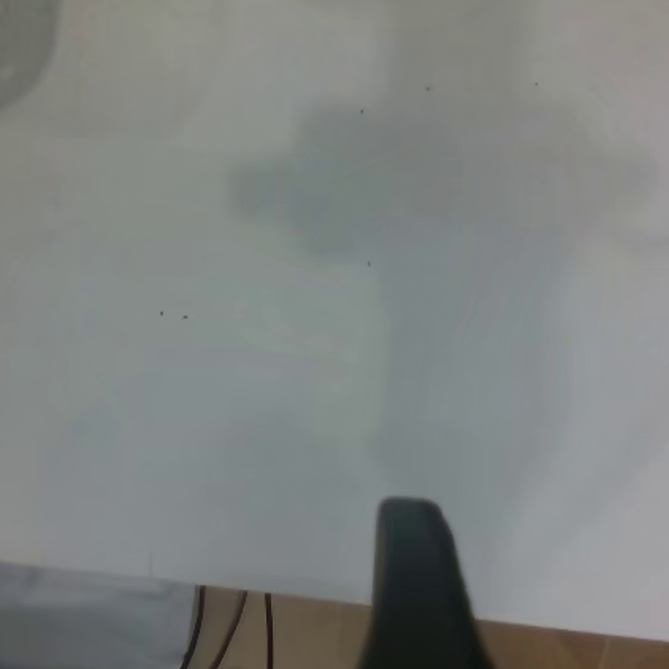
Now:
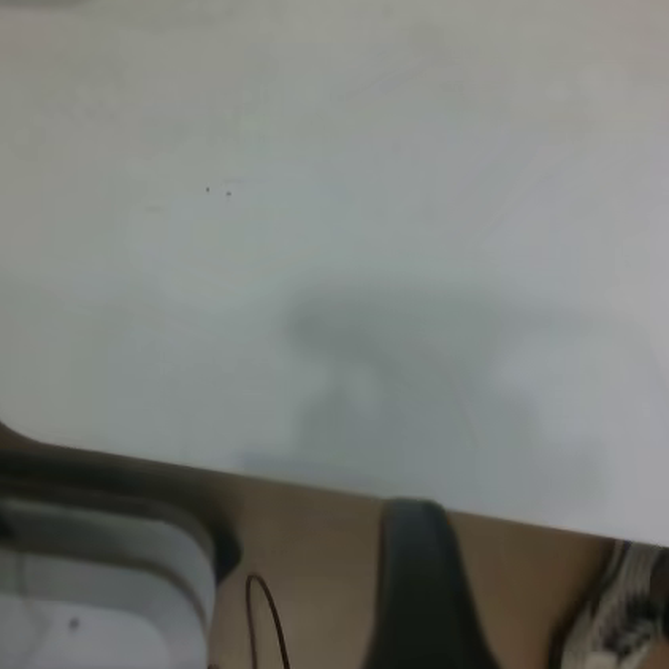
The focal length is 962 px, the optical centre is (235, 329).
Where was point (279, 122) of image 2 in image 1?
[235, 235]
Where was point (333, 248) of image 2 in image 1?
[298, 365]
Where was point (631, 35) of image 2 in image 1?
[641, 127]
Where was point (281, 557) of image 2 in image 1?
hidden
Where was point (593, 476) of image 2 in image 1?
[564, 577]
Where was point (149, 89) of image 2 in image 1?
[85, 202]
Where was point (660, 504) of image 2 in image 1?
[629, 600]
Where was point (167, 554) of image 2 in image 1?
hidden
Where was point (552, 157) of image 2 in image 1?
[540, 266]
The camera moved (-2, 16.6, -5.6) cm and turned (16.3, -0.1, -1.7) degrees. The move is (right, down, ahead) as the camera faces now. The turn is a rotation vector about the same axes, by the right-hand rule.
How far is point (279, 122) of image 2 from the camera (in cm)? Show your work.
Match in image 1: (235, 235)
Lens distortion: small
Without the rotation = (235, 235) rotated by (-16.3, 0.1, 1.7) degrees = (235, 511)
Disparity in y = 511 - 122 = 389 px
Pixels from centre = 511 - 329 = 182 px
Depth = (focal length · move down - pixels from centre · move ahead) / disparity = (962 · 16.6 - 182 · (-5.6)) / 389 = (15969.2 - (-1019.2)) / 389 = 16988.4 / 389 = 43.7 cm
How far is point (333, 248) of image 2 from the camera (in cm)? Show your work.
Match in image 1: (298, 365)
Lens distortion: small
Without the rotation = (298, 365) rotated by (-16.3, 0.1, 1.7) degrees = (298, 652)
Disparity in y = 652 - 248 = 404 px
Pixels from centre = 652 - 329 = 323 px
Depth = (focal length · move down - pixels from centre · move ahead) / disparity = (962 · 16.6 - 323 · (-5.6)) / 404 = (15969.2 - (-1808.8)) / 404 = 17778 / 404 = 44.0 cm
